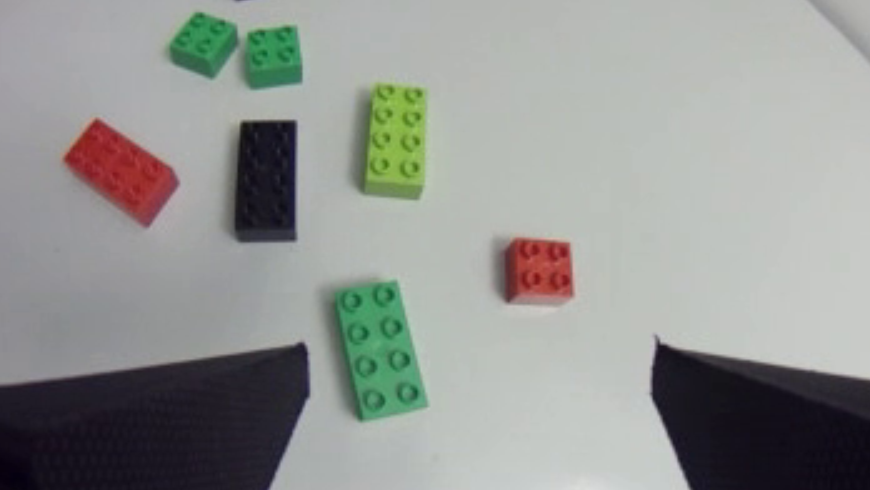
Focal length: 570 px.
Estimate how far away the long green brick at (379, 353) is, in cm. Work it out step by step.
Actual span ≈ 6.4 cm
Opposite edges: (364, 283), (393, 415)
Apparent span = √((393 − 364)² + (415 − 283)²) = 135 px
Depth = focal length × actual span ÷ apparent span = 570 × 6.4 ÷ 135 = 27.0 cm
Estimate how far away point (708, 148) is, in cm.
39.1
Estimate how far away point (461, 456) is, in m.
0.263
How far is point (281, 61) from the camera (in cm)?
30.4
